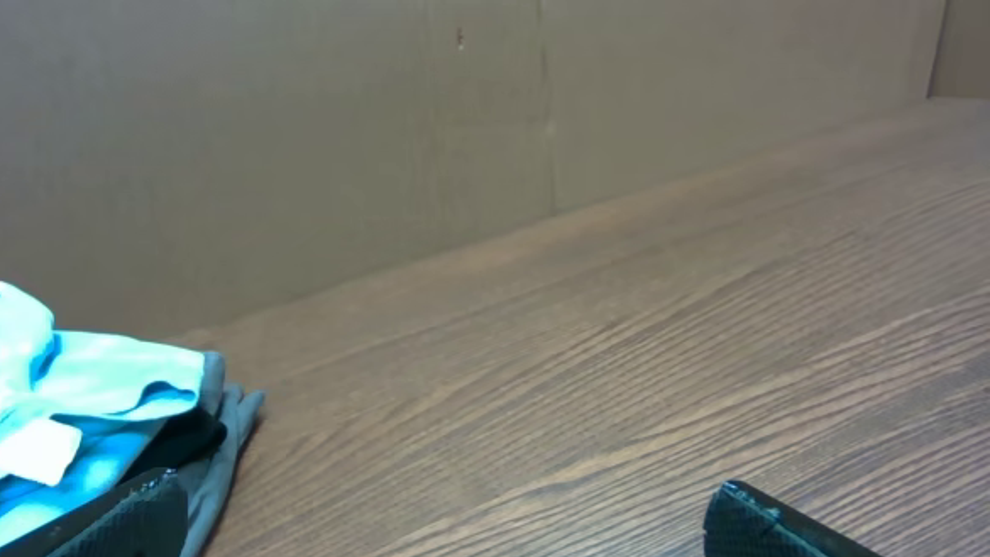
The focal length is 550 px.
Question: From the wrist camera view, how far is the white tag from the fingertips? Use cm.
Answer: 25.2

